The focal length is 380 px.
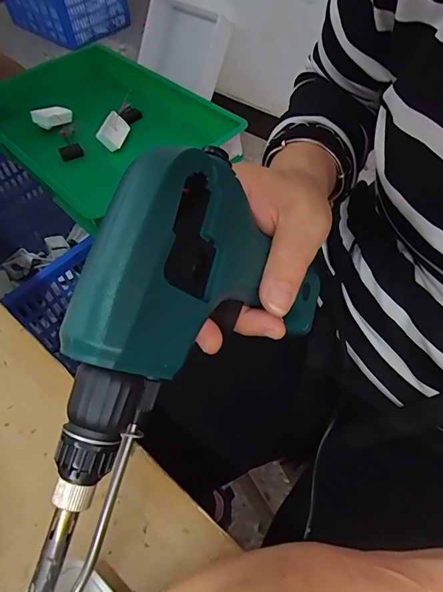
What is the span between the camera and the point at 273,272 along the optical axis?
183mm

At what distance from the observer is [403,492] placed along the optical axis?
0.334m

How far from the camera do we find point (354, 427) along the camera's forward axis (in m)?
0.360

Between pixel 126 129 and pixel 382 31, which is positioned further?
pixel 126 129

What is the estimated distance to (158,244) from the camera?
0.126 m

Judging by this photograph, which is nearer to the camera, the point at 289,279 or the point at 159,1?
the point at 289,279

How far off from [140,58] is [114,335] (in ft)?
5.977

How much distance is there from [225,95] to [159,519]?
170.9 cm

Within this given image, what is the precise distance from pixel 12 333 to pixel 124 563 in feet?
0.455

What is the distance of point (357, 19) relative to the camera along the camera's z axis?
0.264 m

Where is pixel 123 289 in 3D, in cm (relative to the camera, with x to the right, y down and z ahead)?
(-3.0, -0.2, 11.6)

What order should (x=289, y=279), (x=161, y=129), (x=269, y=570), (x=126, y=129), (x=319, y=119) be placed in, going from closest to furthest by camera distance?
(x=269, y=570)
(x=289, y=279)
(x=319, y=119)
(x=126, y=129)
(x=161, y=129)

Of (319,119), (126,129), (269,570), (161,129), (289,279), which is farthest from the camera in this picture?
(161,129)

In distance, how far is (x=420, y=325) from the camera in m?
0.303

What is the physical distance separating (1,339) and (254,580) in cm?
18.8

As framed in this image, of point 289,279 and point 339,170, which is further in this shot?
point 339,170

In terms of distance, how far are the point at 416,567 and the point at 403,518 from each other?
0.255 m

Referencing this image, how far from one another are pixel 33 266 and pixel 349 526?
957mm

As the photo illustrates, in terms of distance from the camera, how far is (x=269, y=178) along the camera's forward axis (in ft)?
0.643

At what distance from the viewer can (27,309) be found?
770 millimetres

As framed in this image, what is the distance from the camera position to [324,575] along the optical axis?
10.6 centimetres

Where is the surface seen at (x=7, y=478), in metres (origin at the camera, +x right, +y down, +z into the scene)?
(-0.100, 0.085, 0.180)

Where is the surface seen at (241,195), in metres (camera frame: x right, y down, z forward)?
(0.008, -0.043, 0.166)
